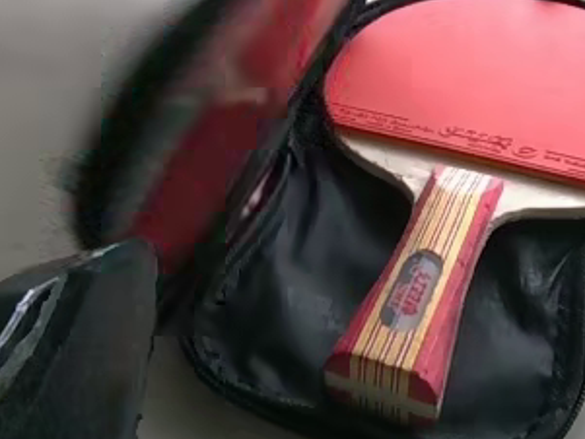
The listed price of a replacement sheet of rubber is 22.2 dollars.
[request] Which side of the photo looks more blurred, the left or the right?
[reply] The left side looks more blurred, especially toward the top.
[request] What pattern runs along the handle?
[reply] Lengthwise stripes
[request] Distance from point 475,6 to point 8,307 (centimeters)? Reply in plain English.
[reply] Straight-line distance, point 8,307 to point 475,6: 30 centimetres.
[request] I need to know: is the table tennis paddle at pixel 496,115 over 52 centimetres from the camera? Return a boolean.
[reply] false
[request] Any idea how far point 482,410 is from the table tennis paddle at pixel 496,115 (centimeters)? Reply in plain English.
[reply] The distance of point 482,410 from the table tennis paddle at pixel 496,115 is about 12 centimetres.
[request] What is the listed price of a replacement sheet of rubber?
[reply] The listed price is 22.2 dollars.
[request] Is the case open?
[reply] Yes, the case is open.
